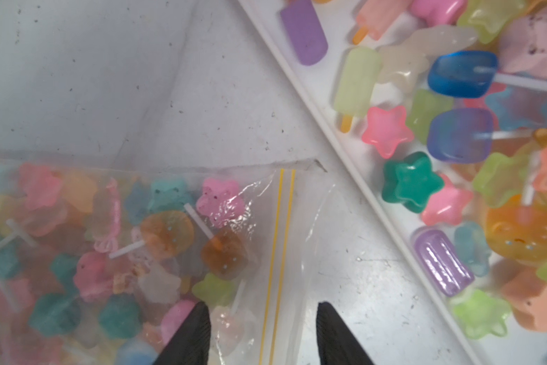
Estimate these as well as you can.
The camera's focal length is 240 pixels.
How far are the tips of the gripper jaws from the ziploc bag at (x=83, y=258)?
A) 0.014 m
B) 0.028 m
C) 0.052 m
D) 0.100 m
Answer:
D)
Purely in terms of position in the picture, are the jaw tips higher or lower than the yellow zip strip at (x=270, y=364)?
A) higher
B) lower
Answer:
A)
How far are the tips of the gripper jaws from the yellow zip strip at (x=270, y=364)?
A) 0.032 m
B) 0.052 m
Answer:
B)
